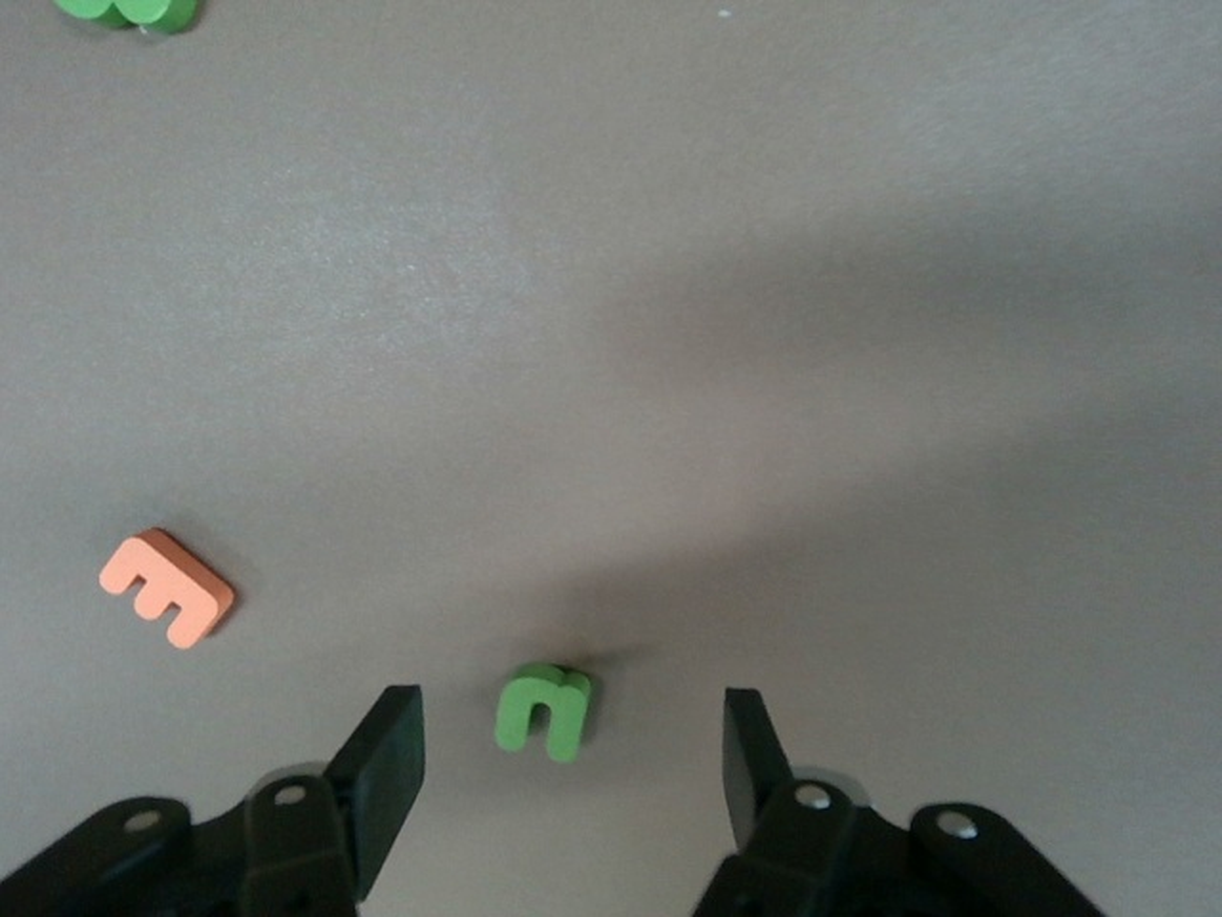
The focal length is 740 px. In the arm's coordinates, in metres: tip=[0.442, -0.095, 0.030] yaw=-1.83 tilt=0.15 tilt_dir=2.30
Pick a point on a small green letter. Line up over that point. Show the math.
Small green letter: at (571, 719)
Spot straight below the gripper: (591, 661)
Offset right in the image ≈ -0.005 m
Offset up in the image ≈ -0.014 m
Image right, in the arm's axes = (cos(yaw), sin(yaw)) = (cos(-1.83), sin(-1.83)) = (-0.256, -0.967)
Image up, in the arm's axes = (-sin(yaw), cos(yaw)) = (0.967, -0.256)
Move = offset right * image right + offset up * image up = -0.005 * (-0.256, -0.967) + (-0.014) * (0.967, -0.256) = (-0.012, 0.008) m
Goal = tip + move = (0.442, -0.095) + (-0.012, 0.008) = (0.430, -0.087) m
Length of the move = sqrt((-0.012)^2 + 0.008^2) = 0.014 m
Lined up to begin with (within 0.02 m)? 0.014 < 0.02, so yes
